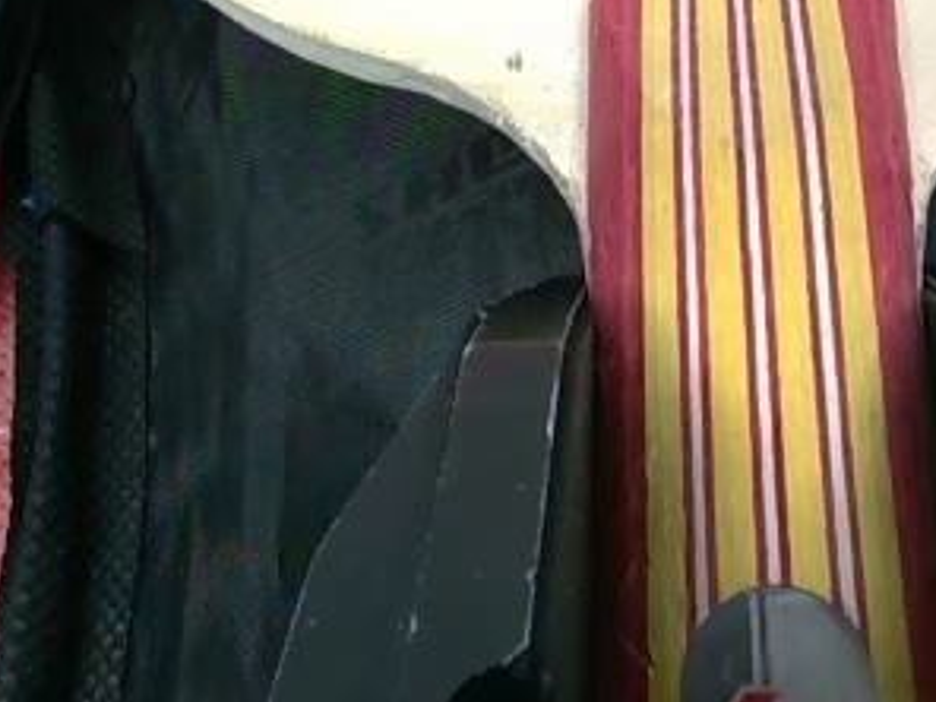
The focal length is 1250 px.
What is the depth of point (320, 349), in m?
0.119
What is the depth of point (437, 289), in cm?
12.1
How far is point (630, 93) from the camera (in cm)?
9.8
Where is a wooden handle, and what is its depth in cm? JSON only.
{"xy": [757, 298], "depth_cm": 8.8}
